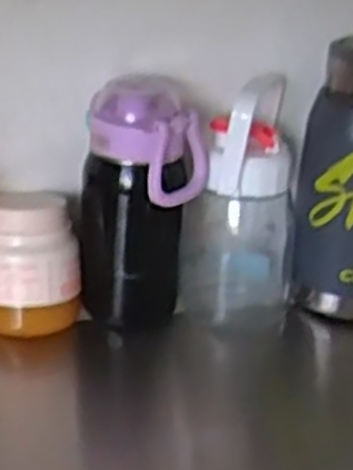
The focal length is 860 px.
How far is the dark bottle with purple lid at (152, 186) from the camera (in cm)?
65.3
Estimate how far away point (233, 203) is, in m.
0.645
